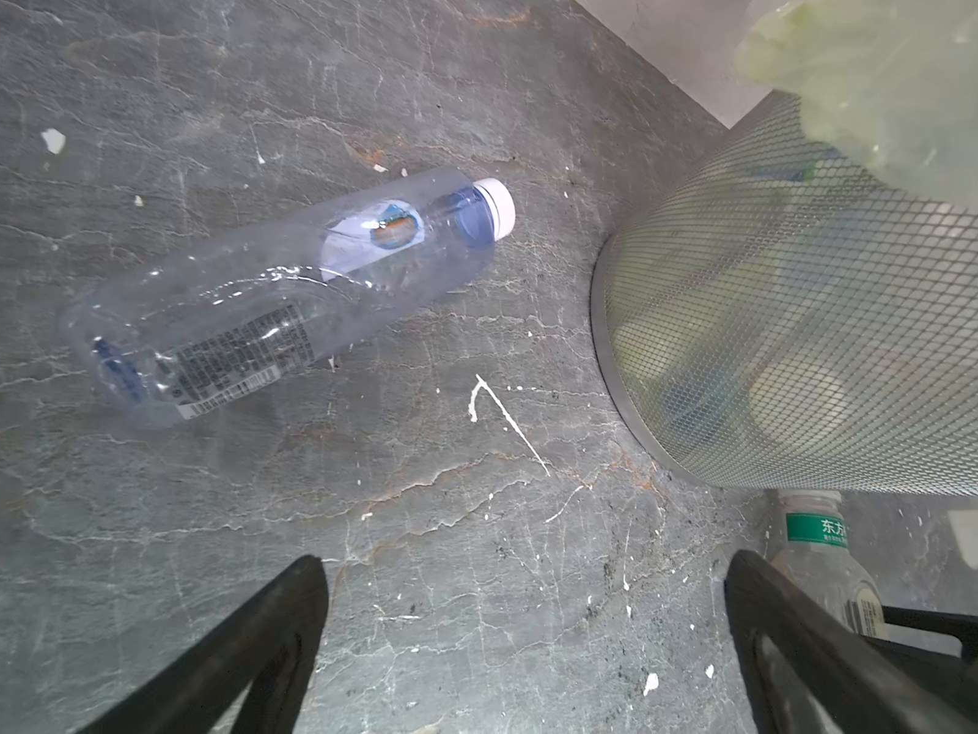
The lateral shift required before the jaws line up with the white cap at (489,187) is 18 mm left.
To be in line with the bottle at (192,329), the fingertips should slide 107 mm left.
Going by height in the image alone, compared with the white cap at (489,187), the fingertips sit lower.
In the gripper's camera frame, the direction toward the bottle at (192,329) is up.
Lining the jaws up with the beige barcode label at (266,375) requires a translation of 95 mm left and 12 mm up.
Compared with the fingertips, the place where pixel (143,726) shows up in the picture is lower.
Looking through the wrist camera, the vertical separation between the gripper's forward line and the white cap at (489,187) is 61 mm up.
